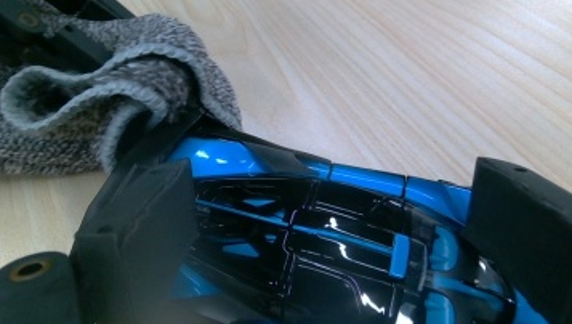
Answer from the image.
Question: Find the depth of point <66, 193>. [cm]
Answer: Roughly 15.2 cm

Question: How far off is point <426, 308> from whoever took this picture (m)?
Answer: Roughly 0.088 m

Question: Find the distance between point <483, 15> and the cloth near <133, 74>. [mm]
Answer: Roughly 181 mm

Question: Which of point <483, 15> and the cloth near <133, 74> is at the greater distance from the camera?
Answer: Point <483, 15>

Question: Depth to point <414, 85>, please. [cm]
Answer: Roughly 16.3 cm

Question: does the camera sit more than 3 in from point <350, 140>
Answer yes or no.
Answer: Yes

